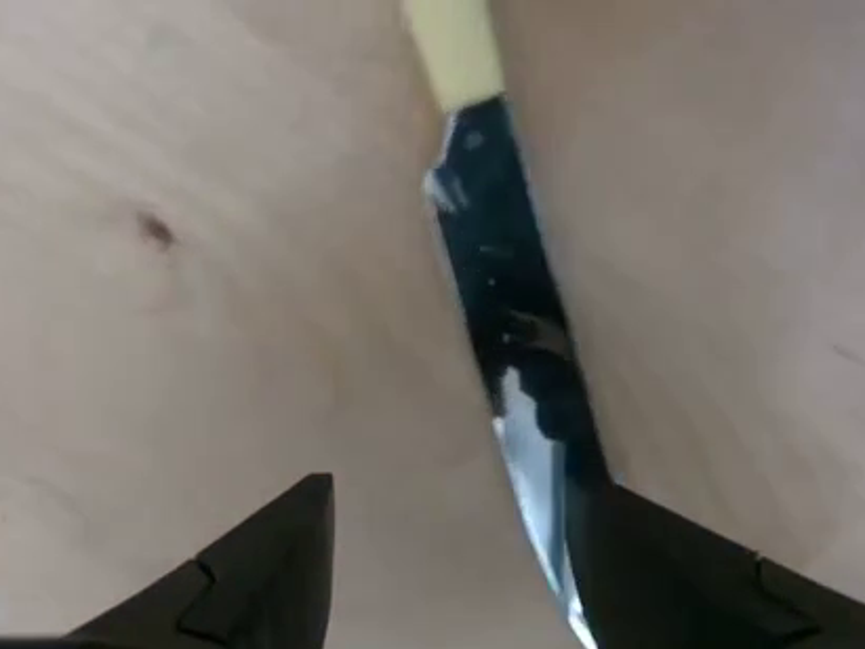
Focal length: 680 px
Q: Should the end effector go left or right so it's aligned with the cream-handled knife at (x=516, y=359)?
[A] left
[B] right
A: B
